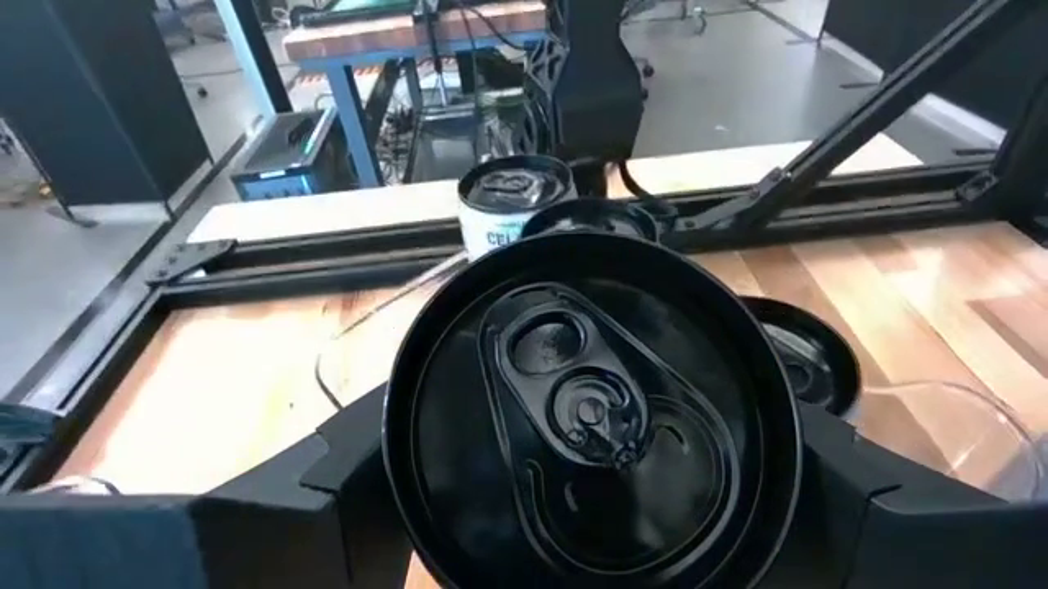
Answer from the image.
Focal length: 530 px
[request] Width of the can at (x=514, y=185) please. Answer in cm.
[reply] About 6.2 cm, judging by the image.
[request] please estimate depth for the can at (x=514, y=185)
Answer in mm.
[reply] Looks like 264 mm.
